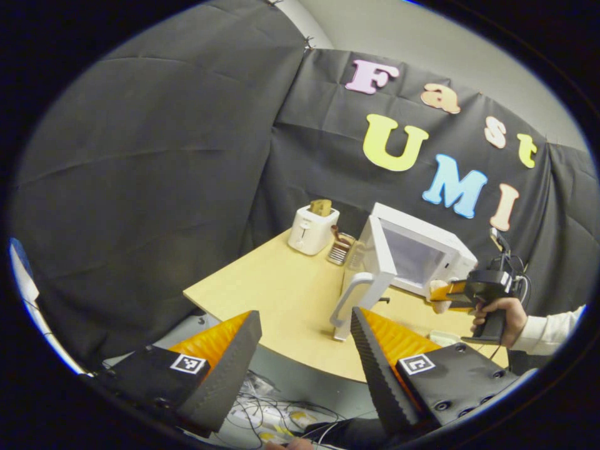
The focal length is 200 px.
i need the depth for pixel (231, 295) 47.4 centimeters.
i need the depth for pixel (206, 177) 77.6 centimeters.
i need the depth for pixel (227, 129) 75.6 centimeters.
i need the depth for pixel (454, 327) 47.9 centimeters.
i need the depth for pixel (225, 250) 107.7 centimeters.
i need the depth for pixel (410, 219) 75.1 centimeters.
